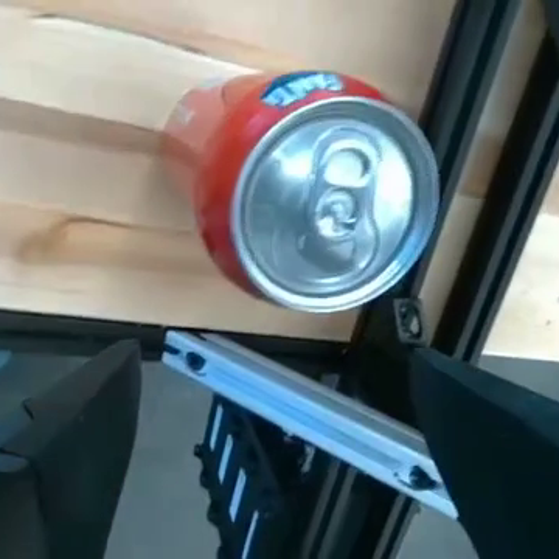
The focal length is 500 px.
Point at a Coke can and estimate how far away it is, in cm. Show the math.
Position in the image: (298, 157)
Endpoints: (200, 235), (416, 125)
Apparent span = sqrt((416 - 200)^2 + (235 - 125)^2) = 242 px
True span ≈ 5.9 cm
Depth = focal length * true span / apparent span = 500 * 5.9 / 242 = 12.2 cm
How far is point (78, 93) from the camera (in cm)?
21.0
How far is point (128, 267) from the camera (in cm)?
24.2
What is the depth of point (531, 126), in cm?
24.9
